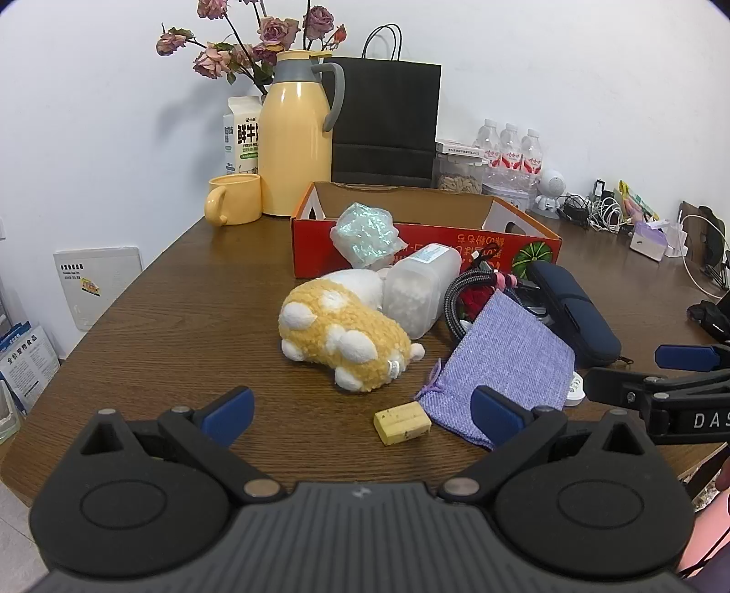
Prompt: What's the depth to the fluffy yellow-and-white plush toy @ <340, 335>?
Response: Approximately 0.220 meters.

Prompt: Assess if the small pale yellow block @ <403, 421> is at a larger distance from the camera than the round dark wooden worktop @ <183, 319>.
Response: no

Prompt: Looking at this photo, what's the depth of the crumpled iridescent wrapper @ <365, 237>?
Response: Somewhere near 0.300 meters.

Prompt: 0.8 meters: is the point at <498, 268> farther than that from the camera?
Response: no

Prompt: I need to know which is nearer the camera, the point at <527, 290> or the point at <430, 85>.
Response: Going with the point at <527, 290>.

